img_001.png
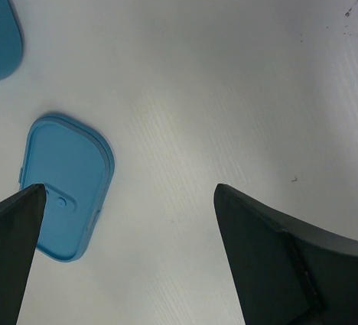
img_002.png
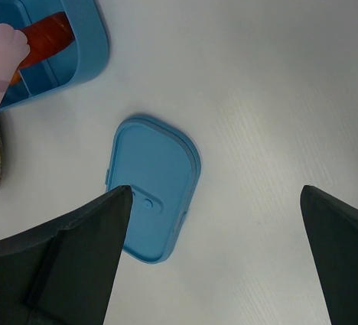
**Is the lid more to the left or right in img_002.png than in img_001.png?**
right

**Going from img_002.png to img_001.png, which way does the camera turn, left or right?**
right

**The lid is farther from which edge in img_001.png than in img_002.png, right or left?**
right

